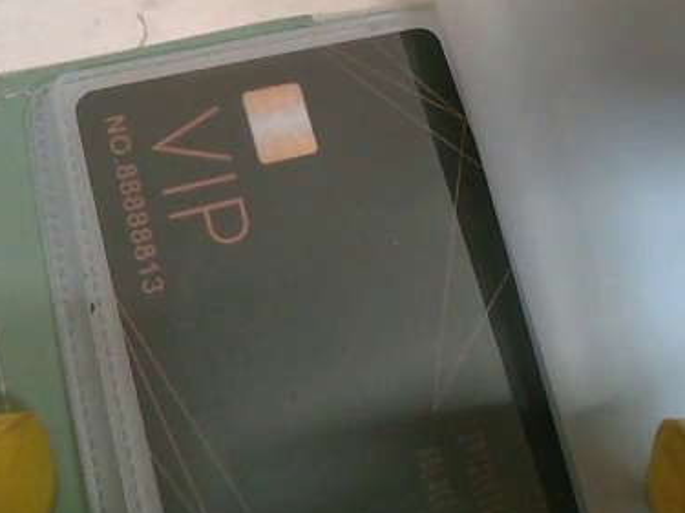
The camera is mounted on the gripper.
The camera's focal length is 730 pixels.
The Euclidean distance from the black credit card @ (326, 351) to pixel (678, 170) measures 61 mm.
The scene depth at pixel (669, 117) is 112 mm.
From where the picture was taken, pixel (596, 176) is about 108 mm away.
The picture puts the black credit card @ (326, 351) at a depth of 101 mm.
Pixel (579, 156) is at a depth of 109 mm.
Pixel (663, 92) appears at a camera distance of 113 mm.
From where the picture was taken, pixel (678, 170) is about 110 mm away.
